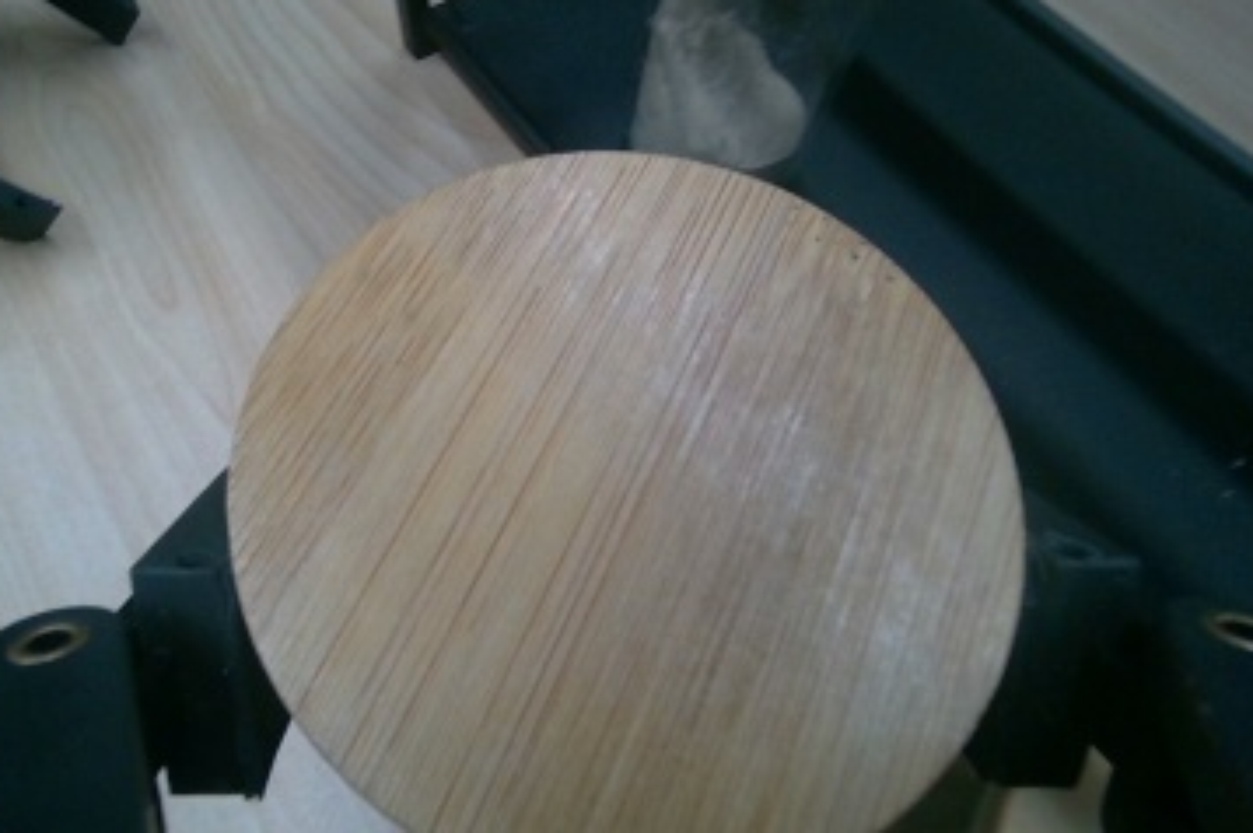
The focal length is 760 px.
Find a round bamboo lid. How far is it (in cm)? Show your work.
Location: (621, 502)
Opposite edges: (229, 493), (1020, 493)
Size in pixels = 1020 − 229 = 791 px
True size ≈ 6.4 cm
Distance from the camera = focal length × true size / size in pixels = 760 × 6.4 / 791 = 6.1 cm
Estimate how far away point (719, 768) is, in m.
0.054
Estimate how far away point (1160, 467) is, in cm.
21.4
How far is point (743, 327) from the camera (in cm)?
6.7
